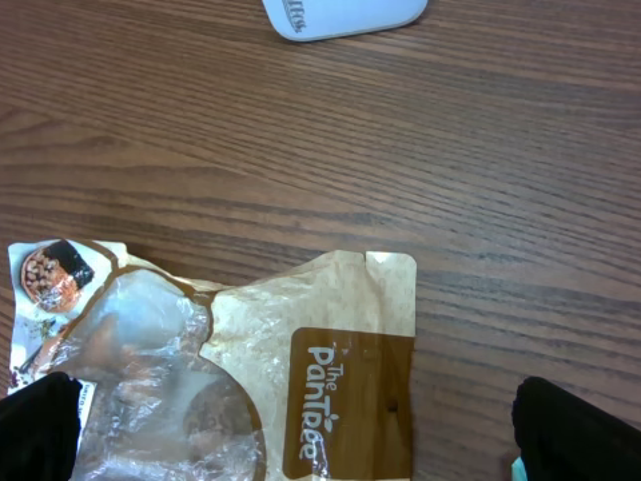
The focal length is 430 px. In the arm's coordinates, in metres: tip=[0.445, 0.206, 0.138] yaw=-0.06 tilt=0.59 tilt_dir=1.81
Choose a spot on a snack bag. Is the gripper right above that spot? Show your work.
Snack bag: pixel (274, 402)
Going straight down, the gripper lands at: (354, 342)
Offset right in the image ≈ -0.035 m
Offset up in the image ≈ -0.027 m
Image right, in the arm's axes = (cos(yaw), sin(yaw)) = (cos(-0.06), sin(-0.06)) = (0.998, -0.060)
Image up, in the arm's axes = (-sin(yaw), cos(yaw)) = (0.060, 0.998)
Move = offset right * image right + offset up * image up = -0.035 * (0.998, -0.060) + (-0.027) * (0.060, 0.998) = (-0.037, -0.025) m
Target = tip + move = (0.445, 0.206) + (-0.037, -0.025) = (0.408, 0.181) m
Distance to move = sqrt((-0.037)^2 + (-0.025)^2) = 0.045 m
Lined up (within 0.02 m)? 0.045 >= 0.02, so no
